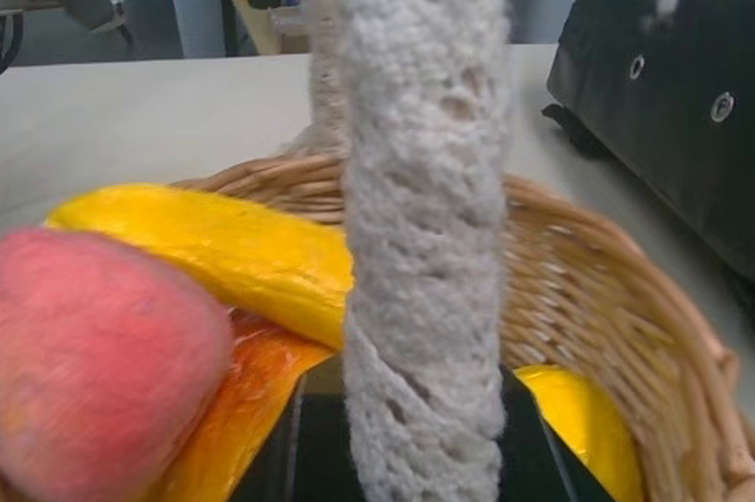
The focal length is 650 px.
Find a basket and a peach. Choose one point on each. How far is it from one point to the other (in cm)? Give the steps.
Basket: pixel (591, 309), depth ≈ 22.1 cm
Peach: pixel (87, 350), depth ≈ 12.0 cm
Offset in the image plane ≈ 13.1 cm
Depth offset = 22.1 - 12.0 = 10.1 cm
Distance = √(offset in the image plane² + depth offset²) = √(13.1² + 10.1²) = 16.5 cm
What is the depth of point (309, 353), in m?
0.17
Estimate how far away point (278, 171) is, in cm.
23.0
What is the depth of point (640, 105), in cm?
37.7
